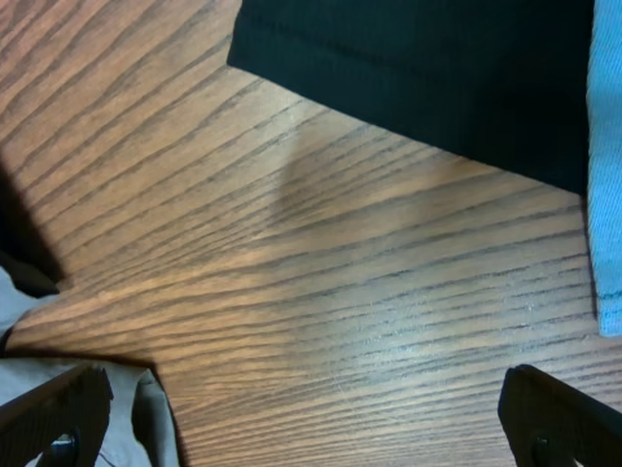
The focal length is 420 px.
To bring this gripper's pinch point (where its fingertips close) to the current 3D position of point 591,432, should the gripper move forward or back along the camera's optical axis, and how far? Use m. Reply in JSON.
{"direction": "back", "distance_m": 0.027}

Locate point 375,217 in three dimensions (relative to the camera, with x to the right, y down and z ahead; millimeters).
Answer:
(23, -6, 152)

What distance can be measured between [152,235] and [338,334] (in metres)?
0.09

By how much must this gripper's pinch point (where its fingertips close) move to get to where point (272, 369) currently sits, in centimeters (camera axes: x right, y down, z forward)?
(-1.6, 2.8, 9.9)

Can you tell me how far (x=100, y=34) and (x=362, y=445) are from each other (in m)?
0.21

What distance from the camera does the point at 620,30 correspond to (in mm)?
109

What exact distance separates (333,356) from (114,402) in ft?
0.39

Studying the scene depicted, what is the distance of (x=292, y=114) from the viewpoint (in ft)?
0.47

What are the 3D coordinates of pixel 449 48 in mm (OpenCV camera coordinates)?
(40, -54, 123)

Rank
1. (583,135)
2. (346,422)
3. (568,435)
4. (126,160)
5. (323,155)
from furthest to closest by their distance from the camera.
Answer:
(346,422)
(126,160)
(323,155)
(583,135)
(568,435)

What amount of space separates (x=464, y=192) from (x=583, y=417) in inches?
3.27

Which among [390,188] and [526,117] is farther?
[390,188]

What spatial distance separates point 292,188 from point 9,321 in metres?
0.17

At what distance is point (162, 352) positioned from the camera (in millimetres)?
209

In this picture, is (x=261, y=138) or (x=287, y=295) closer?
(x=261, y=138)

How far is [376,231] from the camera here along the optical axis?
15.3 centimetres

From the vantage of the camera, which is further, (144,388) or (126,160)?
(144,388)

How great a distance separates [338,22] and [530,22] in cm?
5.4

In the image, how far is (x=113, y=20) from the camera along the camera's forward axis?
14.8cm

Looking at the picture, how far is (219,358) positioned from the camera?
200 millimetres

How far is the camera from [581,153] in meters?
0.12

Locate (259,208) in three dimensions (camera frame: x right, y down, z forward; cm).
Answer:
(-2.0, -1.0, 16.2)

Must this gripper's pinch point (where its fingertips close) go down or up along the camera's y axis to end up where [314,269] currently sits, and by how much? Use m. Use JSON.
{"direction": "up", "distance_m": 0.020}

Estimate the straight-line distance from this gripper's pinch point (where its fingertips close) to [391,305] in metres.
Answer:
0.08

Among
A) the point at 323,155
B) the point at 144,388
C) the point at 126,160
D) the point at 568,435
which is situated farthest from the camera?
the point at 144,388

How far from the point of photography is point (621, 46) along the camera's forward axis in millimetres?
110

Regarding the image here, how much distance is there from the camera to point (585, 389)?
15.7 centimetres
